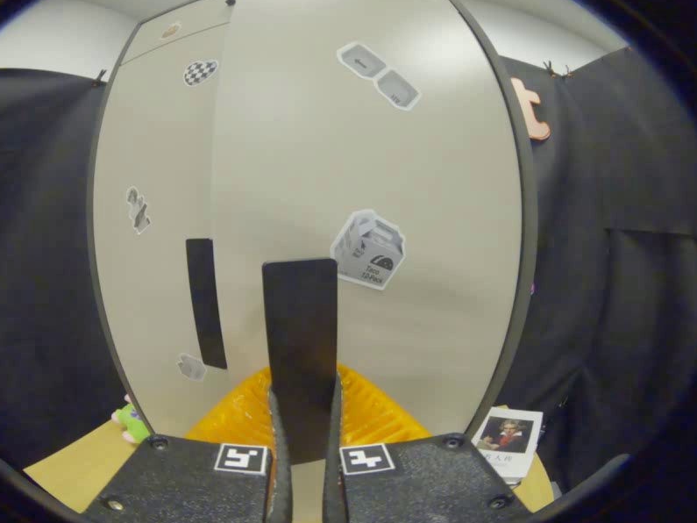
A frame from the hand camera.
The depth of point [169, 247] is 253 millimetres.
In this photo, of point [508, 184] and point [324, 96], the more distant one is point [508, 184].
The range from the camera to point [302, 347] is 124 millimetres.
Point [445, 161] has a depth from the camera of 183 millimetres.
The camera is separated from point [103, 146] by 236 millimetres.
In this image, the depth of point [124, 313] is roughly 276 millimetres.
As the crow flies, point [124, 313] to point [445, 161] is 406 millimetres.
Straight-line distance, point [508, 184] to point [103, 146]: 462 millimetres.
